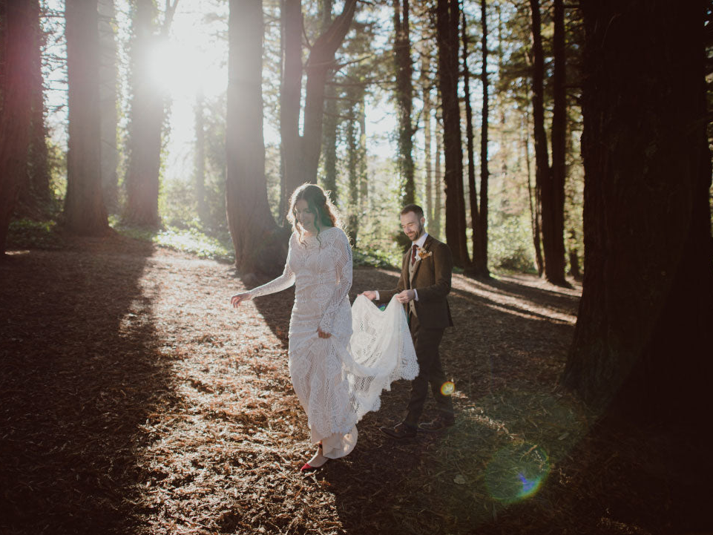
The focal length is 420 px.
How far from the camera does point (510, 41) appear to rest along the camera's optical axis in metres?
16.3

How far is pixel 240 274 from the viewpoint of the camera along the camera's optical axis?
9370 millimetres

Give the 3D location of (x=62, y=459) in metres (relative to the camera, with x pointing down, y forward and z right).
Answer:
(1.43, 3.11, -2.19)

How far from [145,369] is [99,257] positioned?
531cm

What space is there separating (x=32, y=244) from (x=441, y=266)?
30.3 feet

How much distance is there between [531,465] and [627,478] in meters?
0.71

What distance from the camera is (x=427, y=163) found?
26817 mm

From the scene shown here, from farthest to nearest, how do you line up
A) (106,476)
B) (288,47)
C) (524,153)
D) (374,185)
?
1. (374,185)
2. (524,153)
3. (288,47)
4. (106,476)

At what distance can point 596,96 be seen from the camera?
4.42 m

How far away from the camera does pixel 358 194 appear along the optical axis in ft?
84.6

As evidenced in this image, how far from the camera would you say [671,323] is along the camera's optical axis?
4.03m

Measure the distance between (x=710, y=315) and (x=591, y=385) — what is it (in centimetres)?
125

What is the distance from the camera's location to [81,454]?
10.5 feet

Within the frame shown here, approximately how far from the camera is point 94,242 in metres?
10.4

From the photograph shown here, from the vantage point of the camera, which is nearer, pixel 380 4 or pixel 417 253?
pixel 417 253

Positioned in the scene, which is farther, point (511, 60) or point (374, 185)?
point (374, 185)

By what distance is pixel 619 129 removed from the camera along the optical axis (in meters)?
4.18

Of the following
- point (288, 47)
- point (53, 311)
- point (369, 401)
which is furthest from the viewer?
point (288, 47)

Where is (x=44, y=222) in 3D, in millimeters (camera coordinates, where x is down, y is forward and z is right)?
(-1196, 11030, -8245)

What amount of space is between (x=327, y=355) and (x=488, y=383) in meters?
3.10

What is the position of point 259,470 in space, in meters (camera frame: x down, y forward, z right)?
(1.66, 3.45, -0.80)

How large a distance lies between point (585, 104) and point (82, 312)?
680 cm
